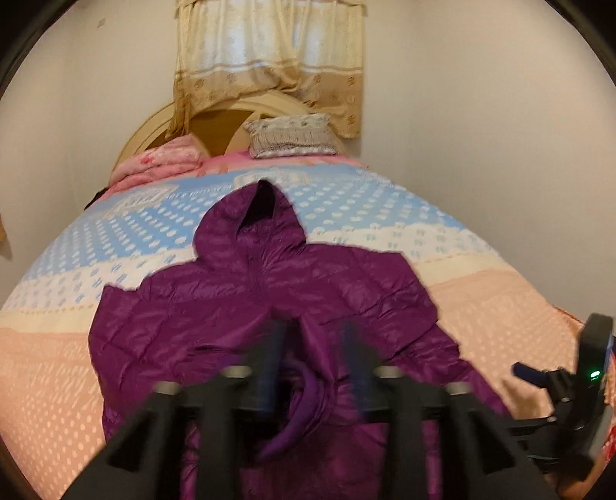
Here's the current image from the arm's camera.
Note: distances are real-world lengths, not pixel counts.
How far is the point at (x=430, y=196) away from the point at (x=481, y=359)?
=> About 179.8 centimeters apart.
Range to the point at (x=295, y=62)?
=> About 119.6 centimeters.
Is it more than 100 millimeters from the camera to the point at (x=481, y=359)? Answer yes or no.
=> yes
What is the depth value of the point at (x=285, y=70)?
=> About 123.2 centimeters from the camera.
